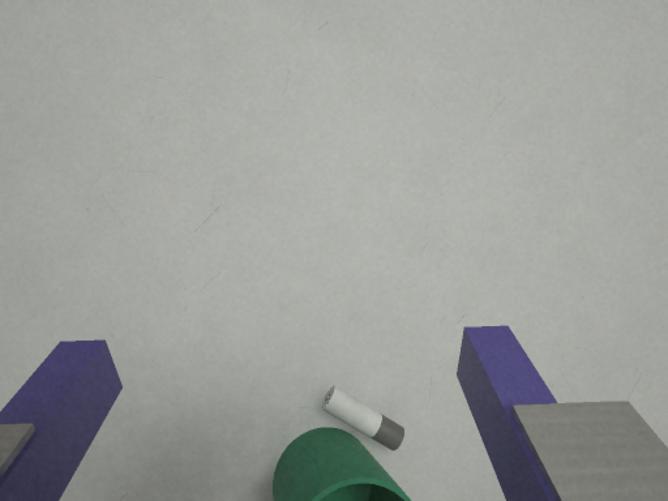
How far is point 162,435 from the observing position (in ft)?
1.041

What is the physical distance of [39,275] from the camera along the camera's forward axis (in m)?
0.318

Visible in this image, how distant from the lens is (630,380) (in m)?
0.408

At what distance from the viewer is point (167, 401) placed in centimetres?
32.2

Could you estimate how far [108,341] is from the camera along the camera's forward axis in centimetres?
32.0

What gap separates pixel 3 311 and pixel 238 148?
0.733 ft

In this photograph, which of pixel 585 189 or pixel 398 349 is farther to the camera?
pixel 585 189

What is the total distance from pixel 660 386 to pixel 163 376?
479mm

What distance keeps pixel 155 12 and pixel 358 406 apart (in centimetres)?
39.3

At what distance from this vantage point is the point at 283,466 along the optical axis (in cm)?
30.7

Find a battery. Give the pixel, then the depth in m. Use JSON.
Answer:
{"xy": [363, 418], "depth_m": 0.329}

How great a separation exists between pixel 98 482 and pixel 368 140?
361mm

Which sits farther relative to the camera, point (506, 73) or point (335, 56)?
point (506, 73)

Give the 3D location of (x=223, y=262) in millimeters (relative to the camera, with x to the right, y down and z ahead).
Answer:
(-94, 11, 347)

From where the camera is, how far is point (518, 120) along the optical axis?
0.431 metres

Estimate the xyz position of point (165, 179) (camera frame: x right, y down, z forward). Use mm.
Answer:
(-145, -61, 349)

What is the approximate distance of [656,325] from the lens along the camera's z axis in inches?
16.72

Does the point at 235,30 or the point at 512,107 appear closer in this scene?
the point at 235,30
